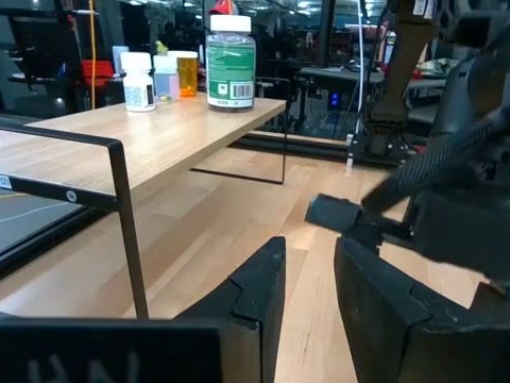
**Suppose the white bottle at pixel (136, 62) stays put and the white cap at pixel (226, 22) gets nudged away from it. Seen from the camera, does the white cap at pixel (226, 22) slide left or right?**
right

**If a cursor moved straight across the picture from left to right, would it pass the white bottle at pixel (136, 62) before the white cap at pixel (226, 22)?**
yes

